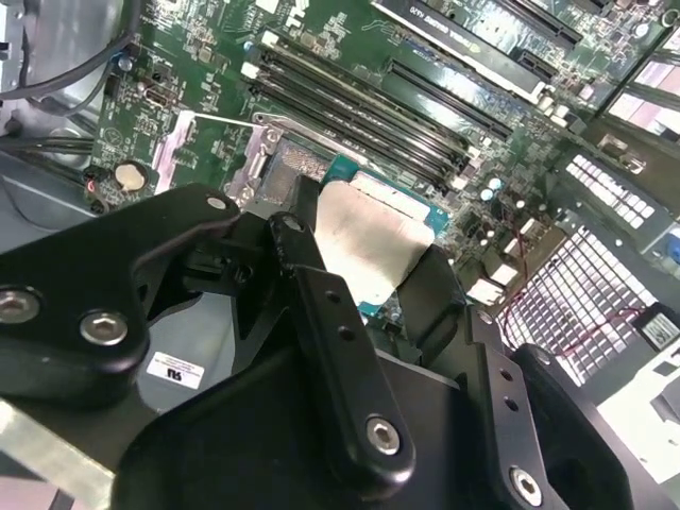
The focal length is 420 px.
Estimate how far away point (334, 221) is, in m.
0.141
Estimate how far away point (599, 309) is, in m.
0.223
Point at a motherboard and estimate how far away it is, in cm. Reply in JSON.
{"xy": [454, 98], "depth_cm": 26.2}
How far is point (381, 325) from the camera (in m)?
0.366
